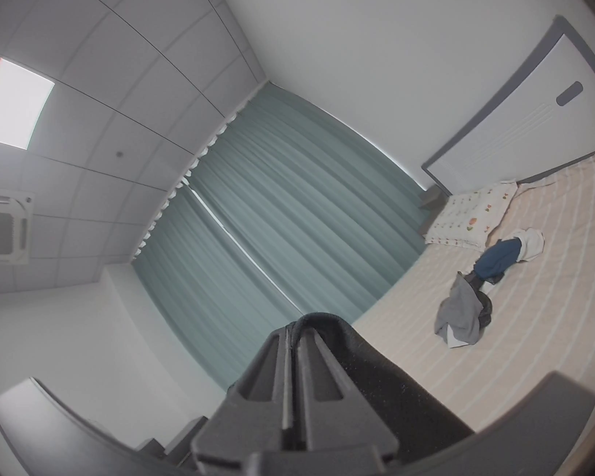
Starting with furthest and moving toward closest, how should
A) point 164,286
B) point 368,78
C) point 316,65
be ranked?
point 164,286 > point 316,65 > point 368,78

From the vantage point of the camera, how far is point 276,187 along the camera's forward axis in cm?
185.8

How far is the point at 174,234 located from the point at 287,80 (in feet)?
7.461

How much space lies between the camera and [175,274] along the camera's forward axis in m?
2.100

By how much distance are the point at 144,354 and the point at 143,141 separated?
2428 mm

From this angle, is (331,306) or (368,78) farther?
(331,306)

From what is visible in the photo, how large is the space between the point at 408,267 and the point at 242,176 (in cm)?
190.6

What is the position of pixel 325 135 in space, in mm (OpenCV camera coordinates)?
(298, -1054, 1779)

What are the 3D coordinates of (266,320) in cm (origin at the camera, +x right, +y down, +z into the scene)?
(-31.0, 85.5, 184.8)

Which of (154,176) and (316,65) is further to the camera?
(154,176)

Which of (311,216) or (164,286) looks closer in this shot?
(311,216)

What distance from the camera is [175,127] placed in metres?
1.539

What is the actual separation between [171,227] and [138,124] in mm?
1317

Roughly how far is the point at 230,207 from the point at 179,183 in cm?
92.5

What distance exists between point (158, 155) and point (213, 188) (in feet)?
2.404

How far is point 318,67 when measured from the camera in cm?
117.7

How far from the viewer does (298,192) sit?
1.813 metres

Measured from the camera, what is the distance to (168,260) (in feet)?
6.989

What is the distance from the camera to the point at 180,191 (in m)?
2.126

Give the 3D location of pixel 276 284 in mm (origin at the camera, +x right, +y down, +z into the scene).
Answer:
(-204, 461, 1835)

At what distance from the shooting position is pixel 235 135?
1985mm

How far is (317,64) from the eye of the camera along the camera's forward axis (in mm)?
1152

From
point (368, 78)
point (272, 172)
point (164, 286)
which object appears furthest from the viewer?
point (164, 286)
